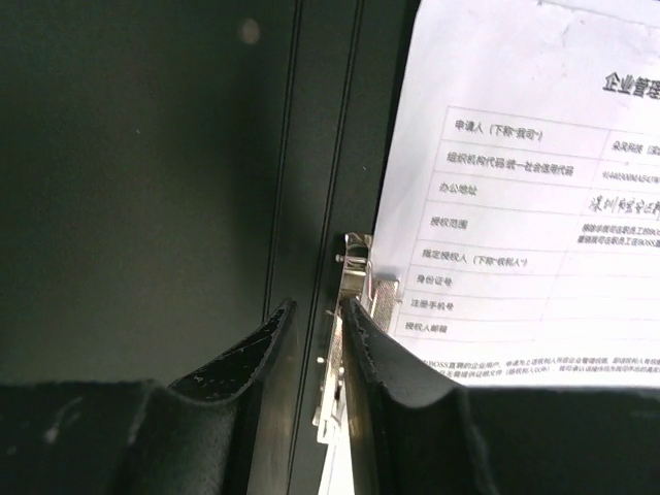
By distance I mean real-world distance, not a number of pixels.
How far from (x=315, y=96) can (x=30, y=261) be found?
12.1 cm

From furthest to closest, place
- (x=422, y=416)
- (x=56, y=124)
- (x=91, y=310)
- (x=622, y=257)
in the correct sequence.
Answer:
(x=622, y=257)
(x=91, y=310)
(x=56, y=124)
(x=422, y=416)

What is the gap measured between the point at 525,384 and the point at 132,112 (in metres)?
0.216

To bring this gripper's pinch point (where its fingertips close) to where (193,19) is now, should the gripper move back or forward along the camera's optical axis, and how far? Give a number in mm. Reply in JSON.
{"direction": "back", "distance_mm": 22}

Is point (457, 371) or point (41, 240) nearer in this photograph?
point (41, 240)

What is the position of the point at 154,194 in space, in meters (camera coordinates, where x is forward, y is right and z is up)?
(0.145, -0.063, 0.020)

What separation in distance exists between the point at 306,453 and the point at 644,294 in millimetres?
185

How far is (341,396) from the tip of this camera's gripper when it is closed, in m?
0.066

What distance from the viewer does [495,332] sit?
0.191 metres

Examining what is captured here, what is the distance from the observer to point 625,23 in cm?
14.6

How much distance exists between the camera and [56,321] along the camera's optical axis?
15.8 centimetres

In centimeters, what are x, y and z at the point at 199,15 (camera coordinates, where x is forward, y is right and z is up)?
(12.7, -4.1, 7.5)

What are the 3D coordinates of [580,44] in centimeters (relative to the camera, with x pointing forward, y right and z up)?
(14.7, 9.2, 7.6)

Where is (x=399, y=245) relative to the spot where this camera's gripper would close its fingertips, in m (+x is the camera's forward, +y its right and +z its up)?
(0.018, 0.032, 0.022)

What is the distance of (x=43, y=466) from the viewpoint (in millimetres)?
30

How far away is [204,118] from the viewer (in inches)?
5.43

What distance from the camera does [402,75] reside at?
0.467 feet

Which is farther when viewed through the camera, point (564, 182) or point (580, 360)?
point (580, 360)

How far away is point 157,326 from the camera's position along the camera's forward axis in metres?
0.165

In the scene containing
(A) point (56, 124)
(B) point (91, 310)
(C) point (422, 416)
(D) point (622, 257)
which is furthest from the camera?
(D) point (622, 257)

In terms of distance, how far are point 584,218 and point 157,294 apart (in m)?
0.183

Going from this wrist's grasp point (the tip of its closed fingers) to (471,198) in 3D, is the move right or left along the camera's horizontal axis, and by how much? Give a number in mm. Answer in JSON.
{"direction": "right", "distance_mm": 61}

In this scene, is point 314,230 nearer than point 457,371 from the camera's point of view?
Yes

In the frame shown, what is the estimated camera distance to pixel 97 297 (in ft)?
0.514

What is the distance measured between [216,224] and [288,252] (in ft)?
0.097

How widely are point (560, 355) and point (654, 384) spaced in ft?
0.228

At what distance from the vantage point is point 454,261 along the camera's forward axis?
0.173 meters
